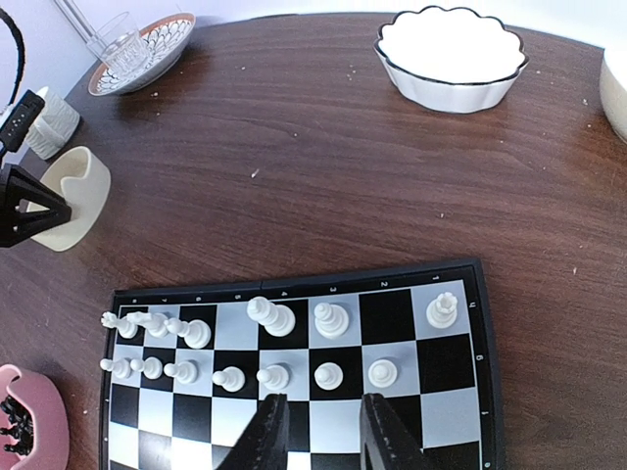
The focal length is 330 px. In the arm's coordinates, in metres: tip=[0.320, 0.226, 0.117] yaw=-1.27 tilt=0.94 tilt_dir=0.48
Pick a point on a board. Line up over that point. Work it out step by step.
Board: at (162, 425)
Where the gripper would land: (361, 405)
Error right in the picture ≈ -0.135 m
Error up in the picture ≈ -0.022 m
Picture right, in the arm's axes = (cos(yaw), sin(yaw)) = (cos(-1.27), sin(-1.27)) = (0.296, -0.955)
Picture up, in the arm's axes = (-sin(yaw), cos(yaw)) = (0.955, 0.296)
Move = error right × picture right + error up × picture up = -0.135 × (0.296, -0.955) + (-0.022) × (0.955, 0.296) = (-0.061, 0.122) m
Target = tip + move = (0.320, 0.226) + (-0.061, 0.122) = (0.259, 0.348) m
Distance to move = √((-0.061)² + 0.122²) = 0.136 m
Lined up already (within 0.02 m)? 0.136 ≥ 0.02, so no
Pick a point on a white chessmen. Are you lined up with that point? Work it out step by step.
White chessmen: at (272, 313)
Where the gripper would land: (361, 405)
Error right in the picture ≈ -0.041 m
Error up in the picture ≈ 0.049 m
Picture right, in the arm's axes = (cos(yaw), sin(yaw)) = (cos(-1.27), sin(-1.27)) = (0.296, -0.955)
Picture up, in the arm's axes = (-sin(yaw), cos(yaw)) = (0.955, 0.296)
Move = error right × picture right + error up × picture up = -0.041 × (0.296, -0.955) + 0.049 × (0.955, 0.296) = (0.035, 0.054) m
Target = tip + move = (0.320, 0.226) + (0.035, 0.054) = (0.355, 0.280) m
Distance to move = √(0.035² + 0.054²) = 0.064 m
Lined up (within 0.02 m)? 0.064 ≥ 0.02, so no
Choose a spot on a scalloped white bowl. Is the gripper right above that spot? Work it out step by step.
Scalloped white bowl: at (454, 61)
Where the gripper would land: (361, 405)
Error right in the picture ≈ 0.119 m
Error up in the picture ≈ 0.291 m
Picture right, in the arm's axes = (cos(yaw), sin(yaw)) = (cos(-1.27), sin(-1.27)) = (0.296, -0.955)
Picture up, in the arm's axes = (-sin(yaw), cos(yaw)) = (0.955, 0.296)
Move = error right × picture right + error up × picture up = 0.119 × (0.296, -0.955) + 0.291 × (0.955, 0.296) = (0.313, -0.028) m
Target = tip + move = (0.320, 0.226) + (0.313, -0.028) = (0.633, 0.198) m
Distance to move = √(0.313² + (-0.028)²) = 0.314 m
Lined up (within 0.02 m)? 0.314 ≥ 0.02, so no
